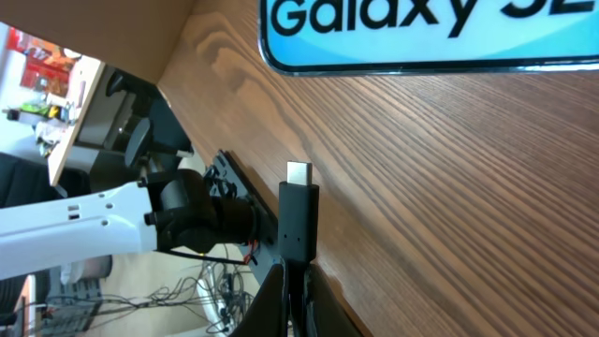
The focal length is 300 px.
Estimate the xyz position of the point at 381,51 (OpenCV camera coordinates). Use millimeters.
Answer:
(17, -23, 60)

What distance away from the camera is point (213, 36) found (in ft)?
2.082

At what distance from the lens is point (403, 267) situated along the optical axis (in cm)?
30.4

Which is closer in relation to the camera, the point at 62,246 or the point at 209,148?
the point at 62,246

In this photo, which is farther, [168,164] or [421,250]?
[168,164]

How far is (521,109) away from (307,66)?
0.908 ft

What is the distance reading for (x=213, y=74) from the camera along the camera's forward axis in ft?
1.996

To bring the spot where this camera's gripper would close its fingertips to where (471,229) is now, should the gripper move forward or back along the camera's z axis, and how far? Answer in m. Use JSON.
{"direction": "forward", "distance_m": 0.176}

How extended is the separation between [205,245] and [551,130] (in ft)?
1.142

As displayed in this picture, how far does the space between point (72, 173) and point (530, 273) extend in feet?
8.160

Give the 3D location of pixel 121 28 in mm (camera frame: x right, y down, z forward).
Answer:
(-386, -307, 663)

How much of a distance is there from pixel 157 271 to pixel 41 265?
6.675 feet

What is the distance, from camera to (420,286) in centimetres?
29.0

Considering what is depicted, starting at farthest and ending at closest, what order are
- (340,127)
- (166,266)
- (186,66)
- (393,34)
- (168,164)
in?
(166,266) > (168,164) > (186,66) > (340,127) > (393,34)

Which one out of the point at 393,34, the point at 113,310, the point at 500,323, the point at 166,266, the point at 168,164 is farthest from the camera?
the point at 113,310

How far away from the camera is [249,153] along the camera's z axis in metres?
0.493

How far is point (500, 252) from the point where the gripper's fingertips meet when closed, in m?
0.238

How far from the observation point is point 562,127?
242mm

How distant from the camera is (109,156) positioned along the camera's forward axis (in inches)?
90.23

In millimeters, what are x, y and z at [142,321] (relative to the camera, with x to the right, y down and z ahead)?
(-1066, 1067, 2085)

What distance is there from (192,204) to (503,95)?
32.0 cm

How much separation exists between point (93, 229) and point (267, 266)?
7.65 inches

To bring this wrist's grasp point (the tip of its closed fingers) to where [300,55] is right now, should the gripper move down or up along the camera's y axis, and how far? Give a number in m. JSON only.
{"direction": "up", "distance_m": 0.060}

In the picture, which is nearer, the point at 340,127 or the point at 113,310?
the point at 340,127

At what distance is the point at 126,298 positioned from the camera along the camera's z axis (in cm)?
229.5

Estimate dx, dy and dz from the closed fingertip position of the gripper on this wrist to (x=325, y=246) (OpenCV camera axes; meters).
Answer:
(0.035, 0.061, 0.274)

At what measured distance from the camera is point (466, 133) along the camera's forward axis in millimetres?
288
